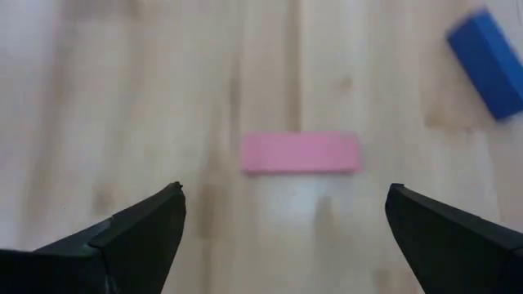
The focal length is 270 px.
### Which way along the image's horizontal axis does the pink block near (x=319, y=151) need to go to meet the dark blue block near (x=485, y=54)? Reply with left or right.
right

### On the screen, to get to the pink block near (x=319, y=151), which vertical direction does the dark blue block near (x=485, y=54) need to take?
down

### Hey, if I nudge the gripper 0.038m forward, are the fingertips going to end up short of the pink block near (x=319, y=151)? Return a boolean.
true

